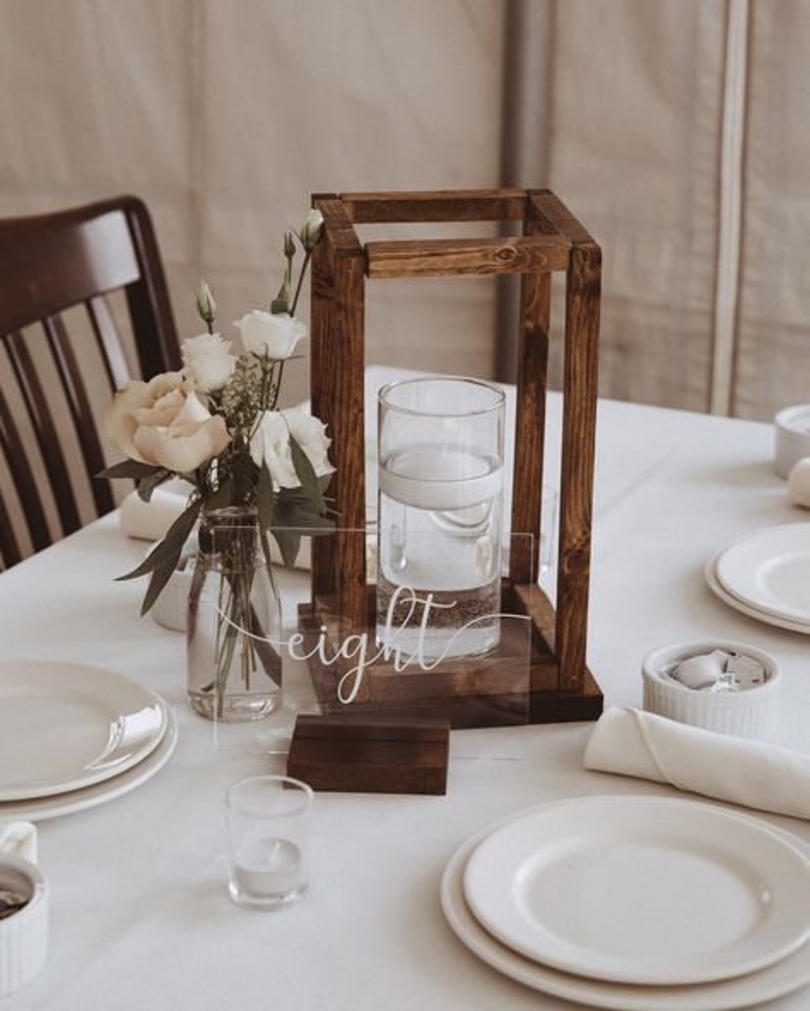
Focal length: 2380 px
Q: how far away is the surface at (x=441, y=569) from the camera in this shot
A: 4.8ft
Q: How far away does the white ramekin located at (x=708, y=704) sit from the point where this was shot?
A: 4.8ft
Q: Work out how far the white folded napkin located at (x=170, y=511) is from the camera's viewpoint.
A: 5.8ft
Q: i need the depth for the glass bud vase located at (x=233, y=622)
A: 4.8ft
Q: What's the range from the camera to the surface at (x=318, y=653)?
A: 4.8ft
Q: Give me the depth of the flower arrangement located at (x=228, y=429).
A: 4.7ft
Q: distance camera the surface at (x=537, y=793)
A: 4.6ft
